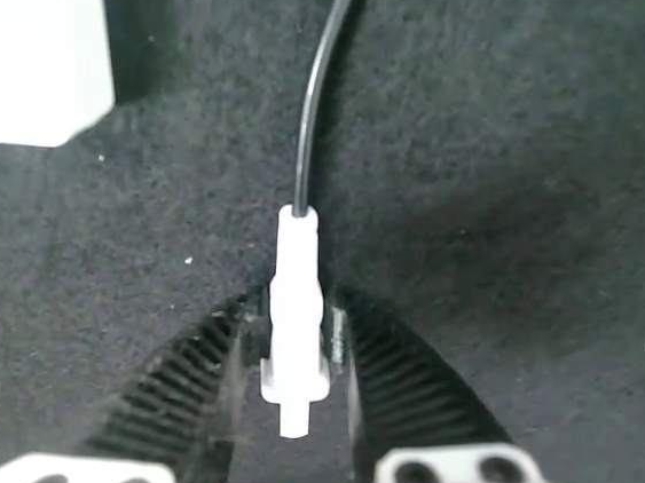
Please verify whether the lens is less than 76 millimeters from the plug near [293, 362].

no

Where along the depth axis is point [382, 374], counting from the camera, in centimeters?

9.6

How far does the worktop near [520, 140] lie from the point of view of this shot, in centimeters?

9.6

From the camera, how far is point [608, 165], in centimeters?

9.8

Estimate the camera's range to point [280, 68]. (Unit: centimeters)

9.0

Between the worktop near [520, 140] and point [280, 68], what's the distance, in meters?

0.045

